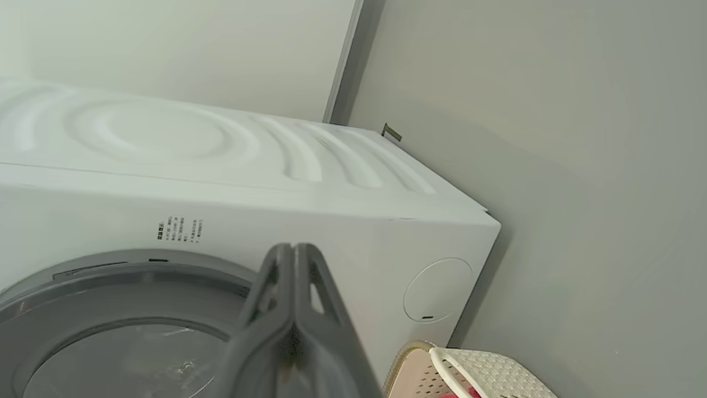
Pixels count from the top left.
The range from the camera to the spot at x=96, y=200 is 13.2 in.
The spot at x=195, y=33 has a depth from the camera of 29.3 in.
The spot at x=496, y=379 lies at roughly 17.5 in from the camera.
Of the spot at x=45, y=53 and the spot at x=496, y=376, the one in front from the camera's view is the spot at x=496, y=376.
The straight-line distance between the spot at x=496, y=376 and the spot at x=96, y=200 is 15.8 in.
